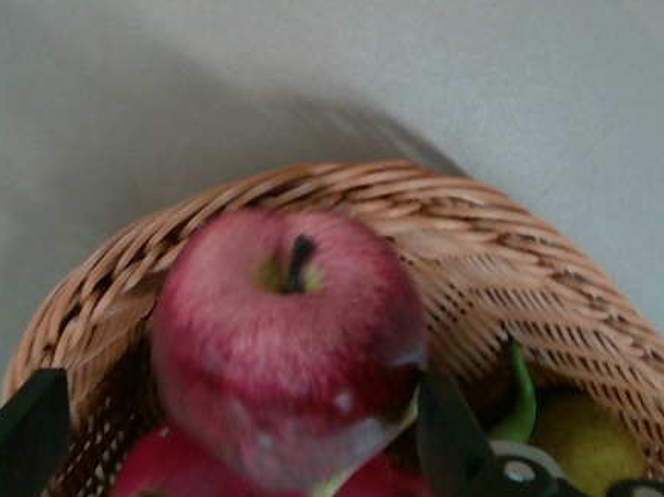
how far left right up down to get on the wicker basket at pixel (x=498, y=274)
Reply in plain English. For a straight-on approach to the wicker basket, shift the end effector 9.3 centimetres right and 2.1 centimetres up.
Relative to the hand, does the apple at pixel (x=291, y=334) fall on the left or right? Reply in plain English. To reach the apple at pixel (x=291, y=334), the hand has to go right.
Quick one: lateral offset from the jaws to the green fruit at pixel (x=576, y=430)? Reply in plain English. Lining my fingers up with the green fruit at pixel (x=576, y=430) takes a sideways move of 13.6 centimetres right.
After going 4 centimetres forward, am I still short of the green fruit at pixel (x=576, y=430)? (yes/no) Yes.
